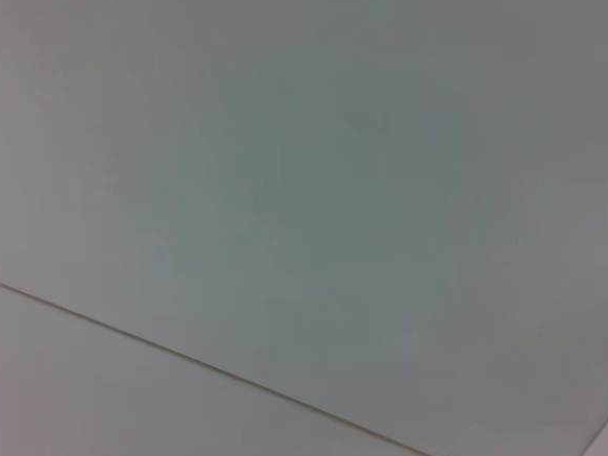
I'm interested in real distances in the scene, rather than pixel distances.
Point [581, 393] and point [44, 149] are 0.408 metres apart.
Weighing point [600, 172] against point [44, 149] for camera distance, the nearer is point [600, 172].
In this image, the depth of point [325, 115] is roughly 0.391 metres.
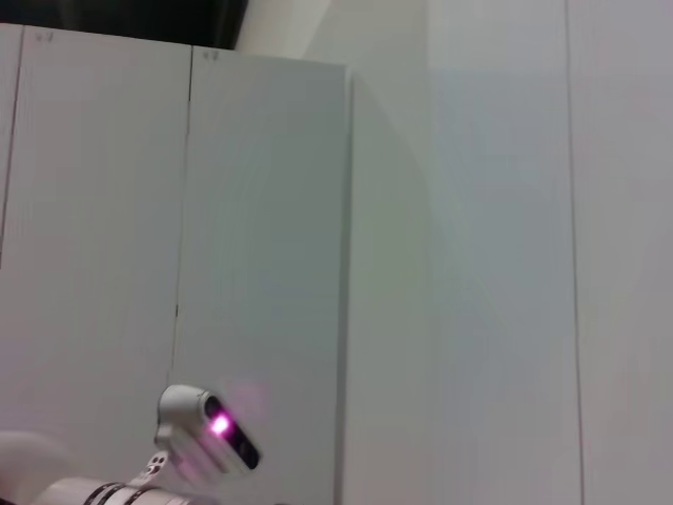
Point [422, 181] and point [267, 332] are 0.547 metres apart.
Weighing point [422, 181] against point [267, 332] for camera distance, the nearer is point [422, 181].
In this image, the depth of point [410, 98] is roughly 1.031 metres.
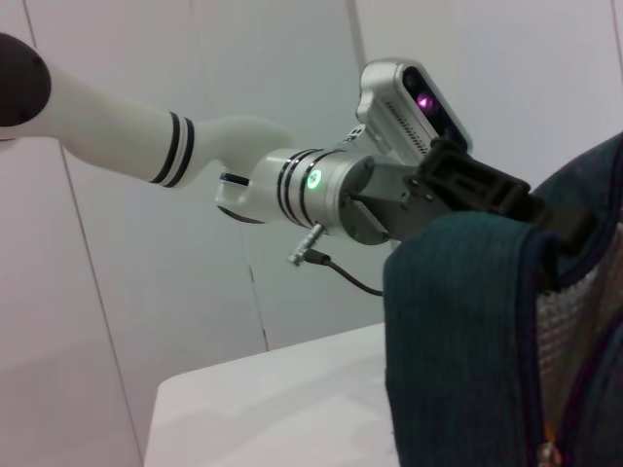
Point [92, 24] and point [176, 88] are 0.222 metres apart.
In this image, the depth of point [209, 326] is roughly 1.466 metres.
